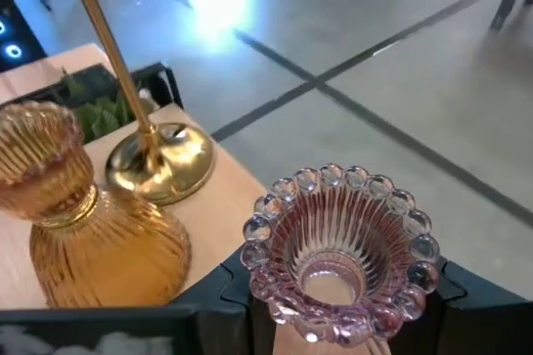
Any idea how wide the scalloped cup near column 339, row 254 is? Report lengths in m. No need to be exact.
0.04 m
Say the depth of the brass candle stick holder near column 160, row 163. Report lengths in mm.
195 mm
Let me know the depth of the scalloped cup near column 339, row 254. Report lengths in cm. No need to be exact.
9 cm
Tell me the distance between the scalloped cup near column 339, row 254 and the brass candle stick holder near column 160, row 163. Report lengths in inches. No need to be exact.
6 in
